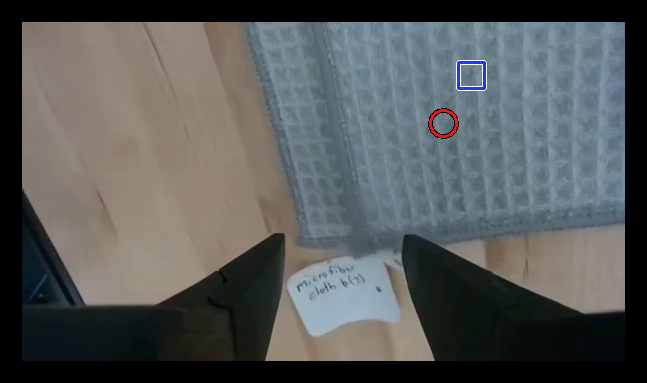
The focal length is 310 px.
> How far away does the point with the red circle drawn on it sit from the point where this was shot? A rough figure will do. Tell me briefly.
Estimated at 11 centimetres.
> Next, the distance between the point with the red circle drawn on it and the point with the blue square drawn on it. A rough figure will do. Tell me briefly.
Somewhere around 2 centimetres.
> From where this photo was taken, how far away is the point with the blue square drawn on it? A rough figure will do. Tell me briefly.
Estimated at 11 centimetres.
